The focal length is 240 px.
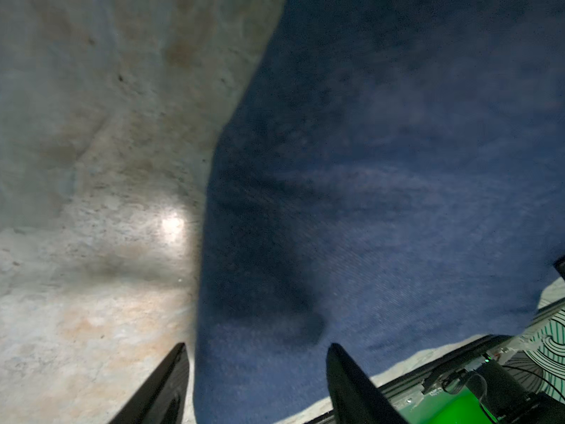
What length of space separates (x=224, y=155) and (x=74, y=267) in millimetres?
66

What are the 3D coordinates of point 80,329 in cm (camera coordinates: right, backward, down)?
(-8.6, -9.1, 4.7)

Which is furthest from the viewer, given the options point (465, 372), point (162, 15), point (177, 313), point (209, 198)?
point (465, 372)

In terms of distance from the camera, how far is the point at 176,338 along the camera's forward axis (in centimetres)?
11.8

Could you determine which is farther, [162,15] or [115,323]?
[115,323]

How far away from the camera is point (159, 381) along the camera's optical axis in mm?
67

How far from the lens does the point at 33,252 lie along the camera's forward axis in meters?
0.070

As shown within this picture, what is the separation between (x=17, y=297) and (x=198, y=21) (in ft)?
0.347

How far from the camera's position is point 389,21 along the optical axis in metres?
0.068

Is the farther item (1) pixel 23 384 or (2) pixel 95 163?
(1) pixel 23 384

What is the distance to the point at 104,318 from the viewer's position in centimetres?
9.4

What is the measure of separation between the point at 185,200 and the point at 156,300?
49 mm

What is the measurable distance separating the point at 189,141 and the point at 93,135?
2.7 cm

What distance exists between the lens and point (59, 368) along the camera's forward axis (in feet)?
0.315

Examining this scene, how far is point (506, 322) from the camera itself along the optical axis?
0.238 meters

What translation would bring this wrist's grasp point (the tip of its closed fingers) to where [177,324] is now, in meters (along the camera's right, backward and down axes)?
(-0.043, -0.020, 0.001)

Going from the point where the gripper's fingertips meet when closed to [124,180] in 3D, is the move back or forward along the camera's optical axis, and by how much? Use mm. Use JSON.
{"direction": "back", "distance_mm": 22}

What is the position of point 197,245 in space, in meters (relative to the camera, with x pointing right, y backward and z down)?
(-0.036, -0.096, 0.013)

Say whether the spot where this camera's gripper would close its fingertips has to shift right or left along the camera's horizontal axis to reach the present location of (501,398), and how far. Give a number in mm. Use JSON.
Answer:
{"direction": "right", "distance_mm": 339}

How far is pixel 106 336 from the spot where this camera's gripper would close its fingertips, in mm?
70

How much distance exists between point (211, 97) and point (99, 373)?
0.436 feet

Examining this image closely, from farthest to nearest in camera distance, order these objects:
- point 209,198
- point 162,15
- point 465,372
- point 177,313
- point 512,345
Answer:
1. point 512,345
2. point 465,372
3. point 177,313
4. point 209,198
5. point 162,15

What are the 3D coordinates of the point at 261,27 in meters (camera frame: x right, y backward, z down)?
(-0.006, -0.070, -0.050)

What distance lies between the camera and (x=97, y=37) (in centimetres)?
5.5

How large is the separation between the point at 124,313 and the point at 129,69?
0.298 feet

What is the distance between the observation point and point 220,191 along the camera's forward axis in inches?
3.25

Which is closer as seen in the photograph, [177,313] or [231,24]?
[231,24]
